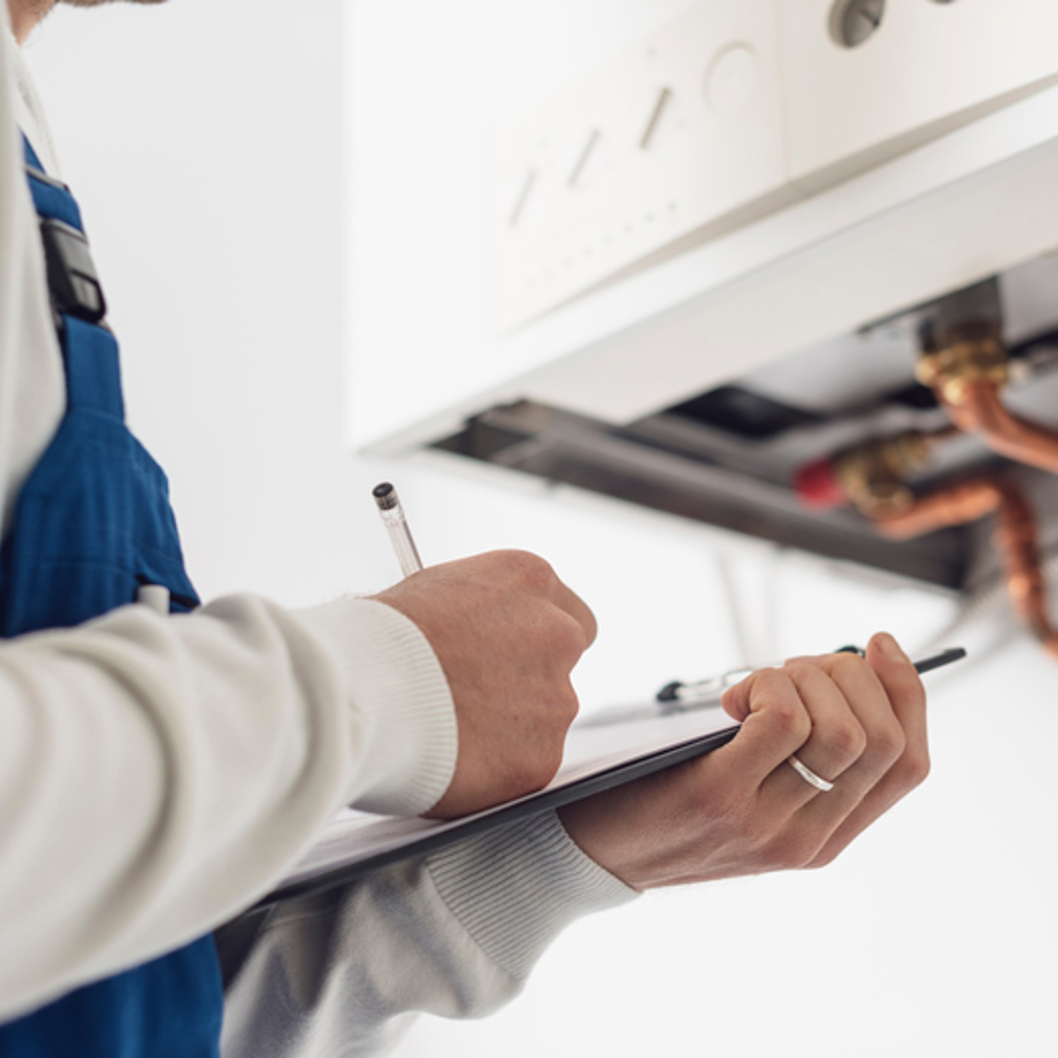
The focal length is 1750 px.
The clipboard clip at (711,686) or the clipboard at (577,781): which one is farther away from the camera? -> The clipboard clip is further.
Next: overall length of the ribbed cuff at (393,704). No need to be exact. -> Looks like 0.08 metres.
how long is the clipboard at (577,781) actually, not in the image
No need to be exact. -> Estimated 0.28 metres.
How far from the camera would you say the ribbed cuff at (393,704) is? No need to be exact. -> Roughly 0.60 metres from the viewpoint.
